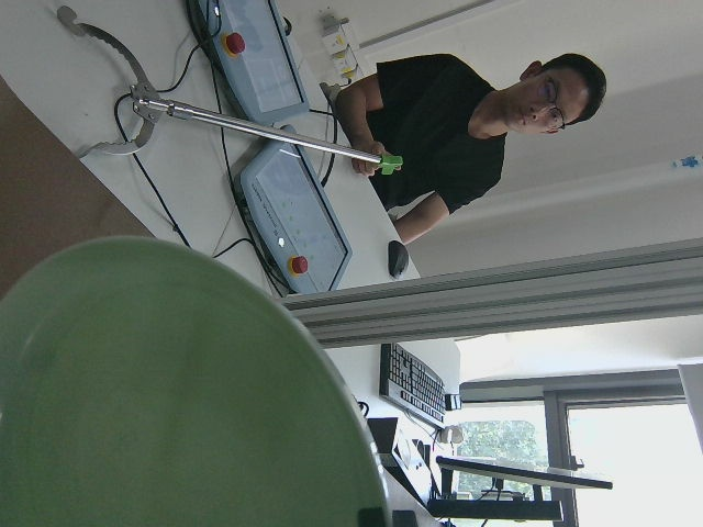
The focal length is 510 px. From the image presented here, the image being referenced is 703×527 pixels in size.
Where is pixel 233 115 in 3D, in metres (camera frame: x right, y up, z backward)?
(-0.190, 0.241, -0.818)

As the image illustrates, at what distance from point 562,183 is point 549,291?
211.6cm

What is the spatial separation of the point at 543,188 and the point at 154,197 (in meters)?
2.079

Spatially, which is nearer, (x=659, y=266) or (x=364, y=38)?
(x=659, y=266)

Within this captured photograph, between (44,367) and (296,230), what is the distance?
2.237ft

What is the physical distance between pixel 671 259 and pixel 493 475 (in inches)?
31.46

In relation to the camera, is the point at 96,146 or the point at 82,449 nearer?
the point at 82,449

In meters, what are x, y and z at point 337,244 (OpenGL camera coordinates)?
(-0.028, 0.044, -1.014)

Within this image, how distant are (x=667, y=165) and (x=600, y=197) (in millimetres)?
286

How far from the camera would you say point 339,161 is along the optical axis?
115.8 cm

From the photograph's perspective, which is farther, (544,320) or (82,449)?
(544,320)

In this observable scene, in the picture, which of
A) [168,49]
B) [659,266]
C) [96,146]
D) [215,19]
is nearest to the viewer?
[659,266]

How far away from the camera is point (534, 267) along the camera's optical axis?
41.9cm

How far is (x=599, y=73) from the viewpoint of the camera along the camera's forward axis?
1.323 metres

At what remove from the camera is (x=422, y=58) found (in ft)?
4.747

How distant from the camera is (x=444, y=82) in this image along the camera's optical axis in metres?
1.433

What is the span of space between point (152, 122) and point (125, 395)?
0.500 metres

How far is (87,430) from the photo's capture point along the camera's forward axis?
0.695ft

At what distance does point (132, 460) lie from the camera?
0.208m

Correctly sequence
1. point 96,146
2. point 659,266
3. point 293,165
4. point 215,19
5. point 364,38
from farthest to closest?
point 364,38
point 293,165
point 215,19
point 96,146
point 659,266

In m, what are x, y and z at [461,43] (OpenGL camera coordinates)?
(0.493, 1.004, -2.294)

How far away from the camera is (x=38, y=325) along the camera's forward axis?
0.683 ft

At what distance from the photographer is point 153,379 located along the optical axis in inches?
8.29
